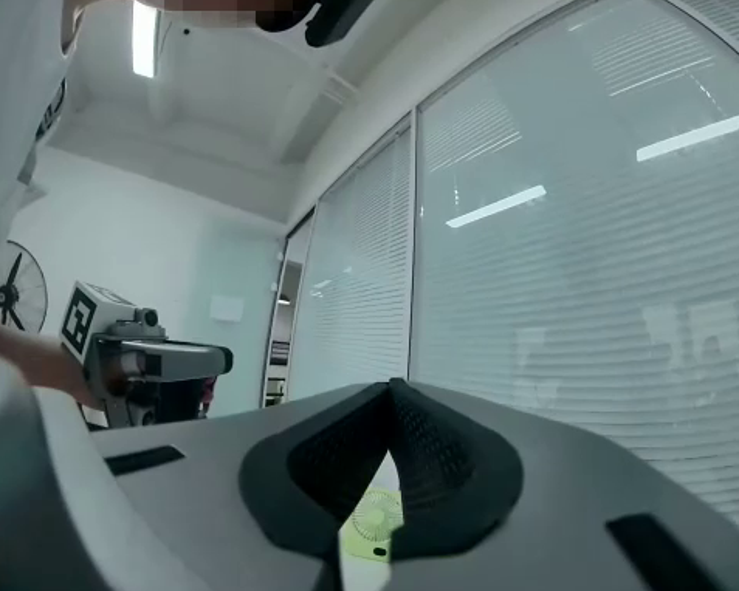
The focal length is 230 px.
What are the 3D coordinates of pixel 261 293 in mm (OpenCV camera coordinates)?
(-1051, -6, 2193)

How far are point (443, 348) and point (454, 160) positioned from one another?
59.2 centimetres

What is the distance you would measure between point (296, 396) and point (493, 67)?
1.821 meters

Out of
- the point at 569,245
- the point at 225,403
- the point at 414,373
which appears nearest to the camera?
the point at 569,245

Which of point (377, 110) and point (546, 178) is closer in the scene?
point (546, 178)

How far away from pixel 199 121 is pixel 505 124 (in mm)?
3028

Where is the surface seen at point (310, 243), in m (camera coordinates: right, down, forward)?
(-0.426, -0.365, 1.633)

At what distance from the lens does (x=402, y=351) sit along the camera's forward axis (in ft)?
2.279

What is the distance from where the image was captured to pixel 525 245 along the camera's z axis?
0.441m

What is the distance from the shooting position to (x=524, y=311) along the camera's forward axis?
43.2cm

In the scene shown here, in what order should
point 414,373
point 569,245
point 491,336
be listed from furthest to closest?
point 414,373, point 491,336, point 569,245

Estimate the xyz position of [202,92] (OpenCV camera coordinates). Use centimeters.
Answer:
(-172.3, -191.6, 153.7)

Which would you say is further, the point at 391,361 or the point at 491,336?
the point at 391,361

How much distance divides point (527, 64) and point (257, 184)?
8.321ft

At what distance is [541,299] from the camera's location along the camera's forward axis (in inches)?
15.89

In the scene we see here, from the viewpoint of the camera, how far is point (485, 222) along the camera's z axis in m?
0.537

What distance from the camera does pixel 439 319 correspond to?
620mm

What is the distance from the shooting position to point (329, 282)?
48.47 inches

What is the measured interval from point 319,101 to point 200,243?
5.768 ft

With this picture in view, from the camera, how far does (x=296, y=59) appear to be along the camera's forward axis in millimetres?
1348

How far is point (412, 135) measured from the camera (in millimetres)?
842

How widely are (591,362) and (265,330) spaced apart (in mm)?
2339

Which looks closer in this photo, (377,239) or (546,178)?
(546,178)
